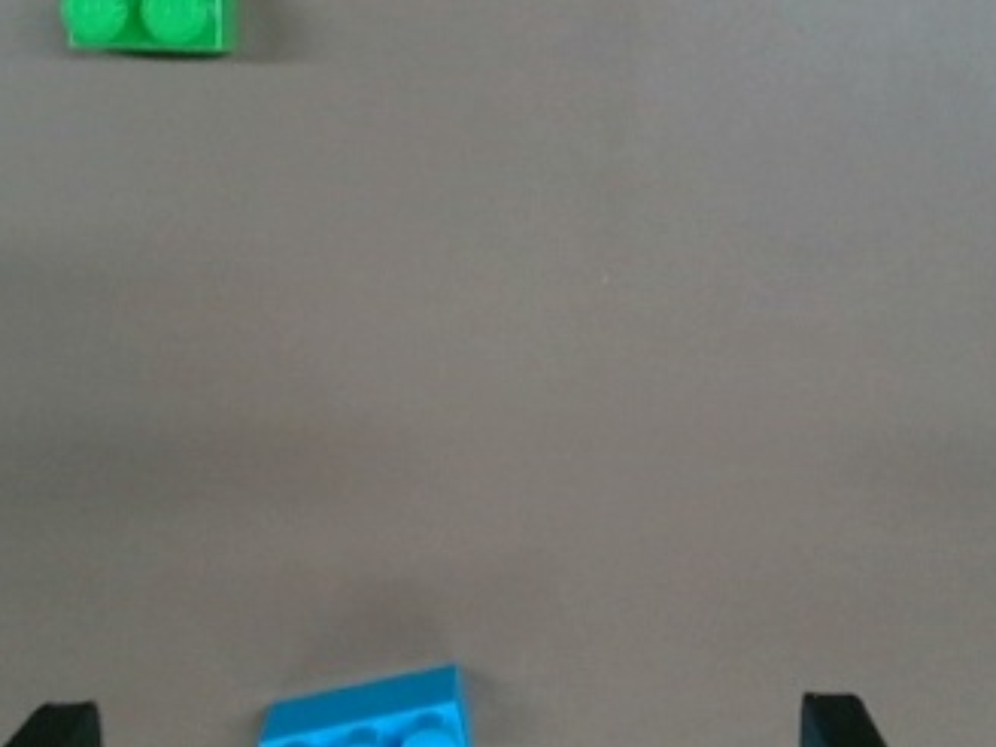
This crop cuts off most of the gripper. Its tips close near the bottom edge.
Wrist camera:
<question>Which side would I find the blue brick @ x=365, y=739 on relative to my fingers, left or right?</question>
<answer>Left, I think.</answer>
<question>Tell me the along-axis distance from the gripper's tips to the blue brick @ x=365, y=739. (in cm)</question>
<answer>The blue brick @ x=365, y=739 is 36.7 cm ahead.</answer>
